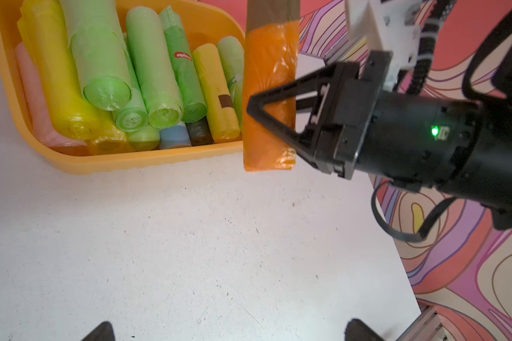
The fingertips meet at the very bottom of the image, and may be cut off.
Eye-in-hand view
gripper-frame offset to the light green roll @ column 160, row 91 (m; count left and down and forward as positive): (+0.079, -0.074, +0.241)
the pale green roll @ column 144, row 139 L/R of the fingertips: left
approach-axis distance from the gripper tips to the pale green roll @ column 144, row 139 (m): 0.248
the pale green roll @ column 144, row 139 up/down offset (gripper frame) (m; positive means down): -0.020
